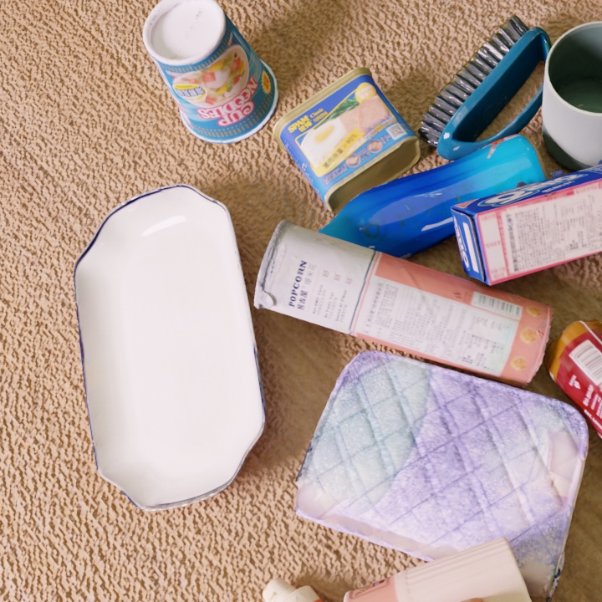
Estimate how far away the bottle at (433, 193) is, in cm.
63.1
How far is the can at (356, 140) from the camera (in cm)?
66.4
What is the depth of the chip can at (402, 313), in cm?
58.3
